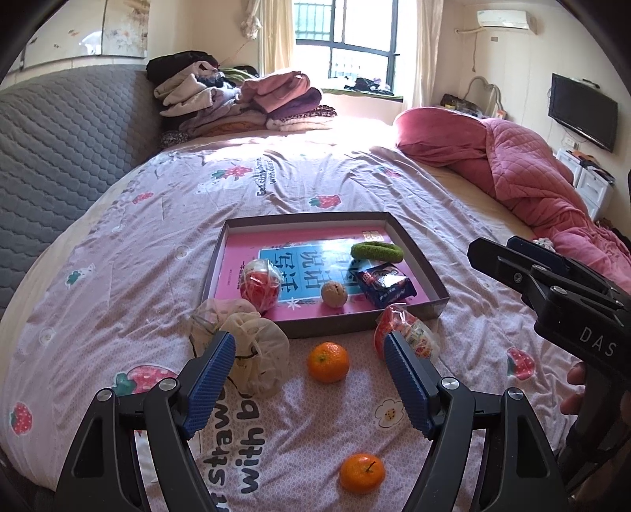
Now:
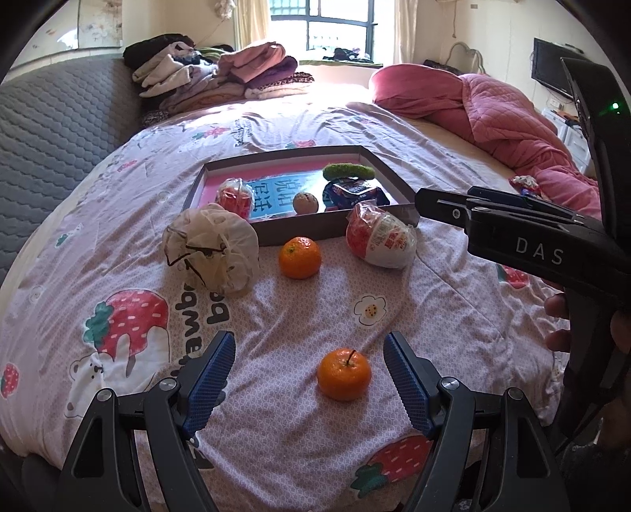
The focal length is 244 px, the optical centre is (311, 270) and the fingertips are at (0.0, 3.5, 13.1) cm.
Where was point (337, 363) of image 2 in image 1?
[359, 469]
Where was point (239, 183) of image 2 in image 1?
[267, 266]
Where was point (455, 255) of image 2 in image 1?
[472, 351]
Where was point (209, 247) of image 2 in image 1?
[242, 355]
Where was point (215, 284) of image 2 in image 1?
[246, 386]
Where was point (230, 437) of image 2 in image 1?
out of view
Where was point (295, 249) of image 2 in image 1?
[326, 359]
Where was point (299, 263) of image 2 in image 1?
[329, 372]
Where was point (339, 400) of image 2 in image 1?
[356, 493]
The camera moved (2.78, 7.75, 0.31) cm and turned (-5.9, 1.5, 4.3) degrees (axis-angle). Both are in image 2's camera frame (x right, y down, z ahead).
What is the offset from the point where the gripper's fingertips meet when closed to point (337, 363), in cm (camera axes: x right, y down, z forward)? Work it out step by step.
Match in image 1: (359, 469)
Lens distortion: too large to triangulate
Estimated depth ≈ 15.7 cm
Right of the camera ≈ 1.8 cm
Down from the camera ≈ 6.4 cm
From the fingertips = (right, down, depth) - fingertips = (1.8, 6.4, 15.7) - (0.0, 3.5, 13.1) = (1.8, 2.9, 2.6) cm
Between the fingers? no
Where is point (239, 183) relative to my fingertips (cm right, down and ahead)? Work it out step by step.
Match in image 1: (267, 266)
Lens distortion: too large to triangulate
Estimated depth ≈ 27.1 cm
Right of the camera ≈ -8.7 cm
Down from the camera ≈ -10.4 cm
From the fingertips = (right, down, depth) - fingertips = (-8.7, -10.4, 27.1) - (0.0, 3.5, 13.1) = (-8.7, -13.9, 14.0) cm
Between the fingers? no
